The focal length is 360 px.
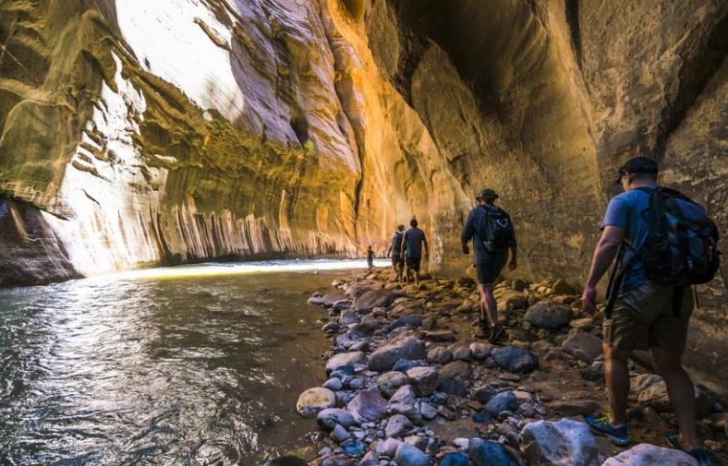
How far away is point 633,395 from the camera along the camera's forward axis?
252 centimetres

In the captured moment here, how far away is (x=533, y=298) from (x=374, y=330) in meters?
2.15

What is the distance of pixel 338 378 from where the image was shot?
10.0 ft

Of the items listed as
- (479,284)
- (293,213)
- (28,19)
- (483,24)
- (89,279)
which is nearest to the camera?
(479,284)

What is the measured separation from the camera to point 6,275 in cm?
765

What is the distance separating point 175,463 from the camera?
6.23ft

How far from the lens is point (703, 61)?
2.72 meters

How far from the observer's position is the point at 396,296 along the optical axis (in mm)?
6744

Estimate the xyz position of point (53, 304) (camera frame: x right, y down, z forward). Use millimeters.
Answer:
(-5579, 1293, 5967)

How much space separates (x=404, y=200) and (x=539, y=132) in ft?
19.8

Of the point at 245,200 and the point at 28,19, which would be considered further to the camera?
the point at 245,200

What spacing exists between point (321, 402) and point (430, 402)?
0.81 metres

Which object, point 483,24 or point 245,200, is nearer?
point 483,24

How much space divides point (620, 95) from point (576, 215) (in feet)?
5.49

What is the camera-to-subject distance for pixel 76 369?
3.16m

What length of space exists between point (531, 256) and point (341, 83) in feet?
102

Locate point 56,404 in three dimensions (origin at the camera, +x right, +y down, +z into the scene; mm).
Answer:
(-2299, 1284, 2473)

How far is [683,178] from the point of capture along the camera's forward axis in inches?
113

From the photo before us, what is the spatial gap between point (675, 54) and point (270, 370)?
425 cm

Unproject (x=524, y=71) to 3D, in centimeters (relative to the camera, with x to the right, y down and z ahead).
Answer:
(233, -237, 547)

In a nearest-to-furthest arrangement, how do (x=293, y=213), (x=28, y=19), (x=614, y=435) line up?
(x=614, y=435), (x=28, y=19), (x=293, y=213)

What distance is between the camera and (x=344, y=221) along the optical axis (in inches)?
1187
